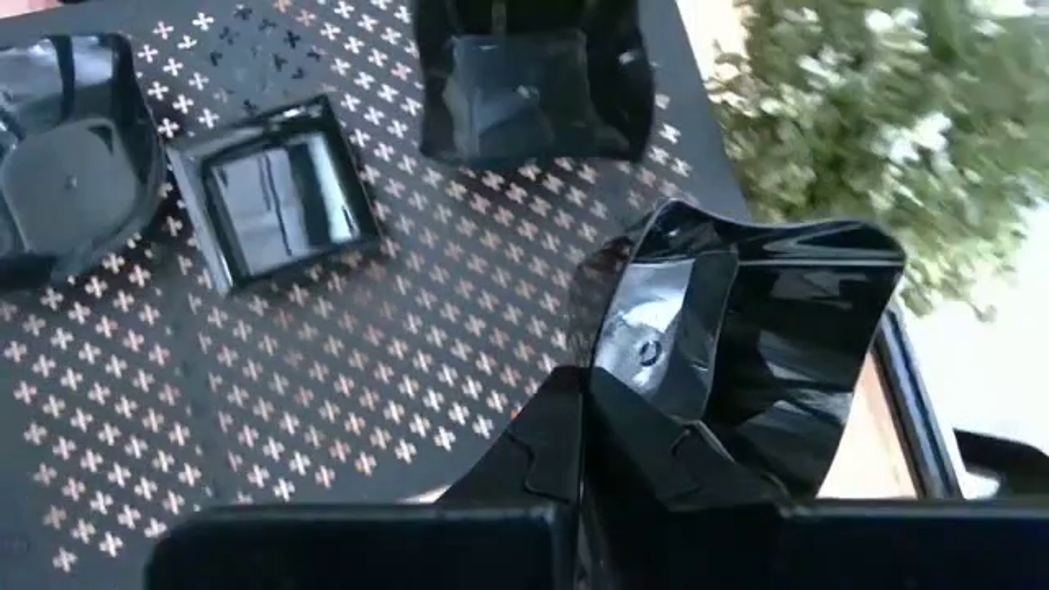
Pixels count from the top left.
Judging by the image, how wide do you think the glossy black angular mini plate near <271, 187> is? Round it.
6 centimetres
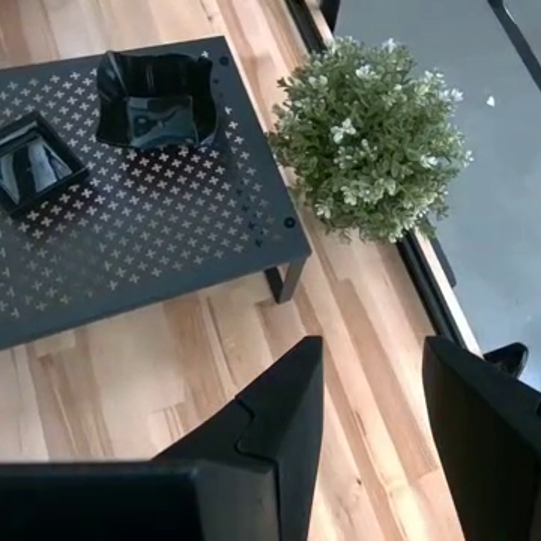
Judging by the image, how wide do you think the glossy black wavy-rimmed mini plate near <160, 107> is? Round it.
9 centimetres
